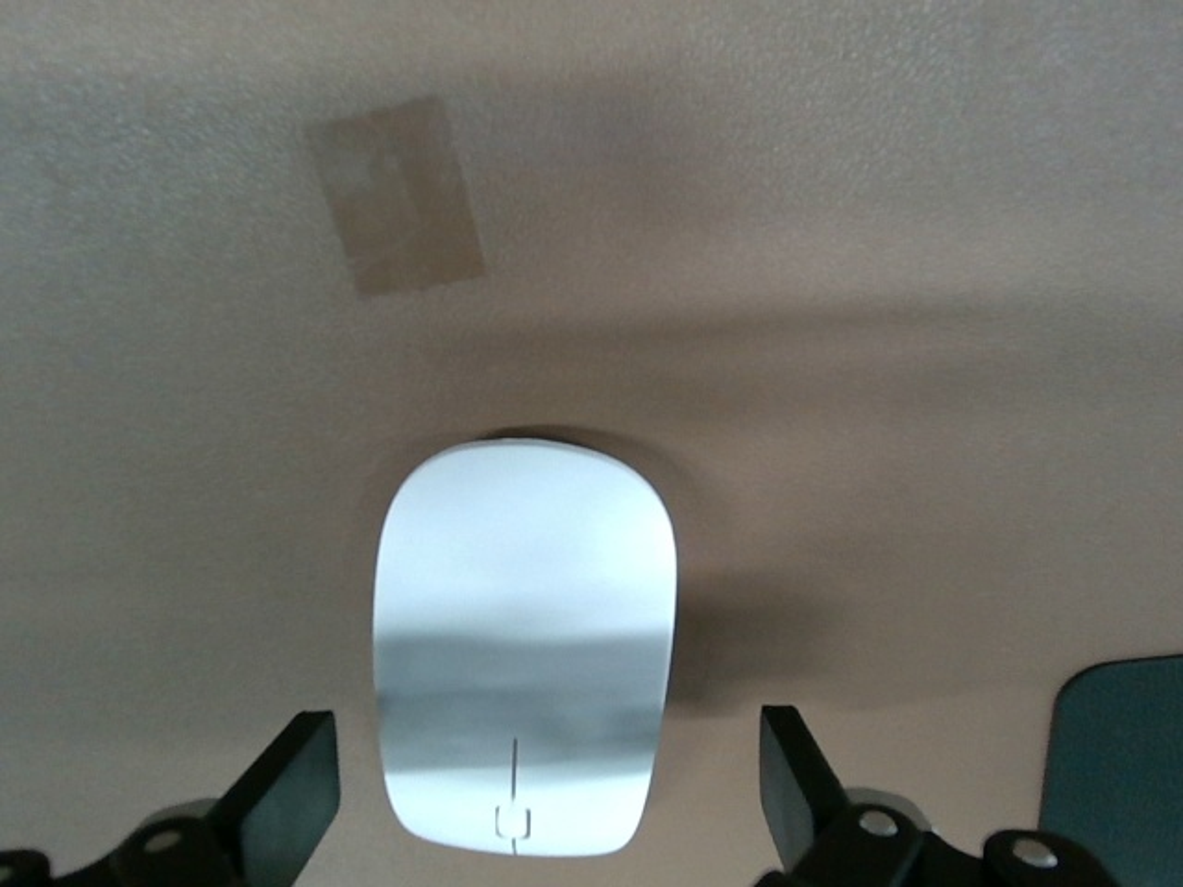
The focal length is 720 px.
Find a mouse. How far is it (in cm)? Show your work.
Pixel: (527, 568)
Opposite edges: (374, 640), (670, 653)
Size in pixels = √((670 − 374)² + (653 − 640)²) = 296 px
True size ≈ 6.0 cm
Depth = focal length × true size ÷ size in pixels = 720 × 6.0 ÷ 296 = 14.6 cm
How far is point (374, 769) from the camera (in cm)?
18.2
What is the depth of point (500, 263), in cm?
12.9
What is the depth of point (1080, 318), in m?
0.131
